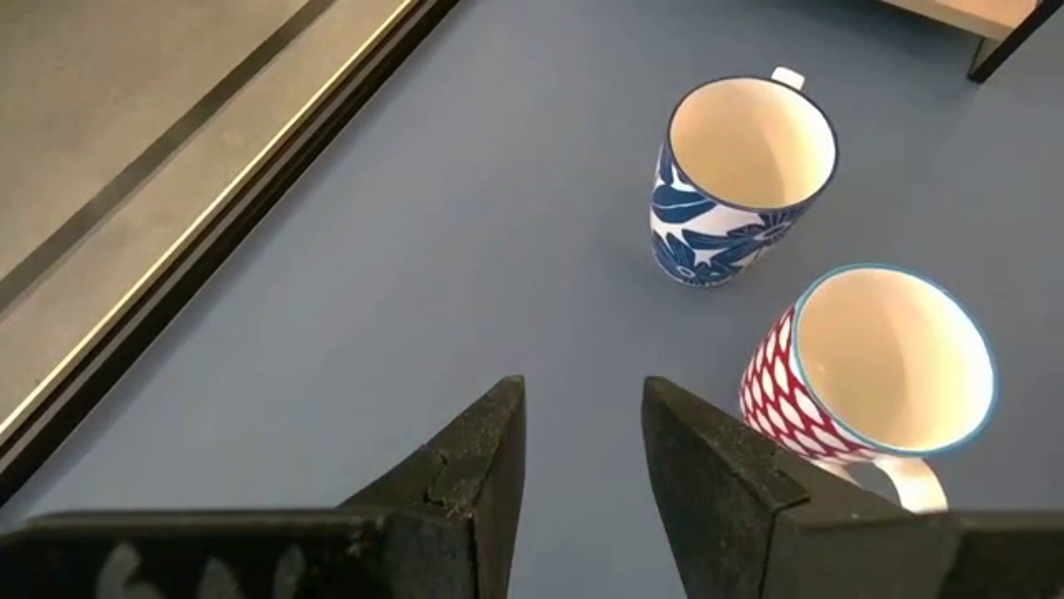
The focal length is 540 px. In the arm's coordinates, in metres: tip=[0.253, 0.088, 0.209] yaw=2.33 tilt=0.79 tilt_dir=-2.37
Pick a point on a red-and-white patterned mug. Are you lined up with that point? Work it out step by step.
Red-and-white patterned mug: pixel (870, 376)
Going straight down, the gripper lands at: (563, 500)
Gap right in the image ≈ 0.161 m
Gap up in the image ≈ 0.055 m
Image right, in the arm's axes = (cos(yaw), sin(yaw)) = (cos(2.33), sin(2.33)) = (-0.688, 0.725)
Image up, in the arm's axes = (-sin(yaw), cos(yaw)) = (-0.725, -0.688)
Move = gap right × image right + gap up × image up = 0.161 × (-0.688, 0.725) + 0.055 × (-0.725, -0.688) = (-0.151, 0.079) m
Goal = tip + move = (0.253, 0.088) + (-0.151, 0.079) = (0.102, 0.167) m
Length of the move = √((-0.151)² + 0.079²) = 0.170 m
Lined up (within 0.02 m)? 0.170 ≥ 0.02, so no
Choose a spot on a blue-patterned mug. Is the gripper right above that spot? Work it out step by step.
Blue-patterned mug: pixel (748, 155)
Going straight down, the gripper lands at: (563, 500)
Gap right in the image ≈ 0.105 m
Gap up in the image ≈ 0.172 m
Image right, in the arm's axes = (cos(yaw), sin(yaw)) = (cos(2.33), sin(2.33)) = (-0.688, 0.725)
Image up, in the arm's axes = (-sin(yaw), cos(yaw)) = (-0.725, -0.688)
Move = gap right × image right + gap up × image up = 0.105 × (-0.688, 0.725) + 0.172 × (-0.725, -0.688) = (-0.197, -0.042) m
Goal = tip + move = (0.253, 0.088) + (-0.197, -0.042) = (0.056, 0.046) m
Length of the move = √((-0.197)² + (-0.042)²) = 0.201 m
Lined up (within 0.02 m)? 0.201 ≥ 0.02, so no
